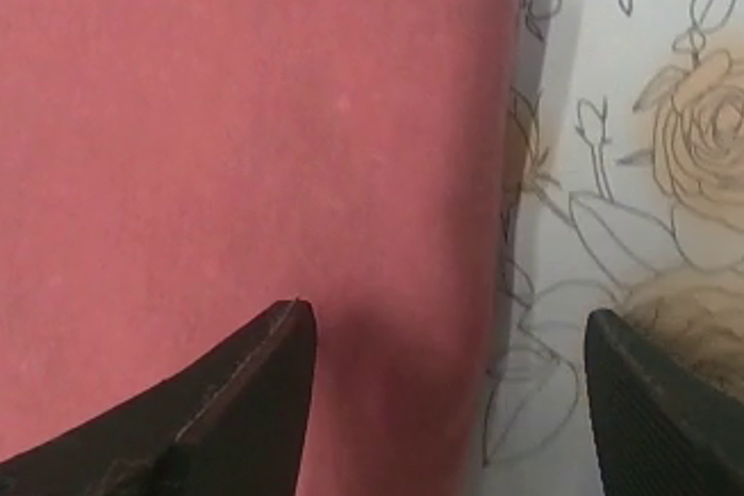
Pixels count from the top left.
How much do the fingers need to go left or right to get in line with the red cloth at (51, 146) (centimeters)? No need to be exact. My estimate is 7 cm to the left.
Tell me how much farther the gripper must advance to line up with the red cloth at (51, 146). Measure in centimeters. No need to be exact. About 4 cm along the axis.
